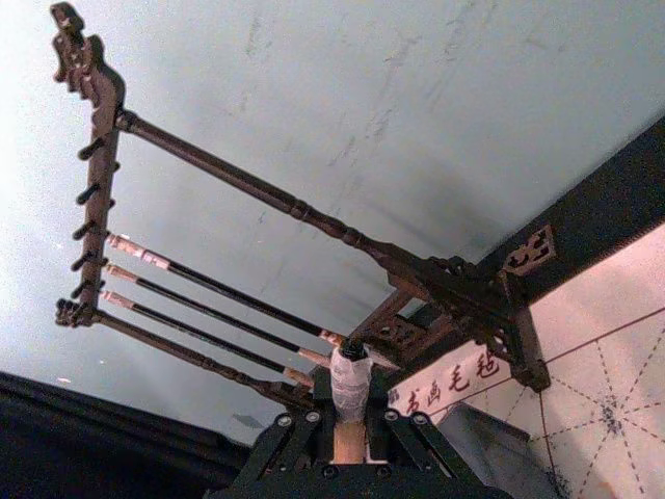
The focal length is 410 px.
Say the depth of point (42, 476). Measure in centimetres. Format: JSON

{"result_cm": 86.6}

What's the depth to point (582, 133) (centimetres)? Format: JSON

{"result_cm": 31.5}

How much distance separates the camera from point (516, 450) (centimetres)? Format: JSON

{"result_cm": 25.4}

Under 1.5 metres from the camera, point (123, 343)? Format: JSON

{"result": true}

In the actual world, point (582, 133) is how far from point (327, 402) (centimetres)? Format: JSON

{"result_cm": 29.4}

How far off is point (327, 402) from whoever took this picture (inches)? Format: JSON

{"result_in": 6.0}

